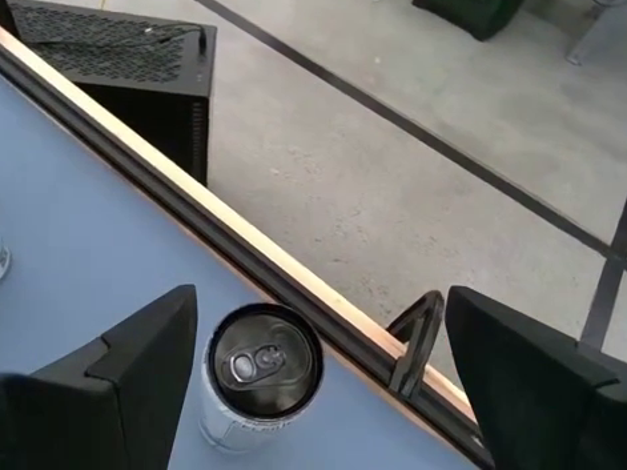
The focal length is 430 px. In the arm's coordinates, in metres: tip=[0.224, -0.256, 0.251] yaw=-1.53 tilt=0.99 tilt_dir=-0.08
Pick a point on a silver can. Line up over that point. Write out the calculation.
Silver can: pixel (262, 361)
Going straight down, the gripper lands at: (273, 401)
Error right in the picture ≈ -0.005 m
Error up in the picture ≈ 0.017 m
Picture right, in the arm's axes = (cos(yaw), sin(yaw)) = (cos(-1.53), sin(-1.53)) = (0.041, -0.999)
Picture up, in the arm's axes = (-sin(yaw), cos(yaw)) = (0.999, 0.041)
Move = error right × picture right + error up × picture up = -0.005 × (0.041, -0.999) + 0.017 × (0.999, 0.041) = (0.017, 0.006) m
New position = tip + move = (0.224, -0.256) + (0.017, 0.006) = (0.241, -0.250) m
Distance to move = √(0.017² + 0.006²) = 0.018 m
Lined up before moving (within 0.02 m)? 0.018 < 0.02, so yes
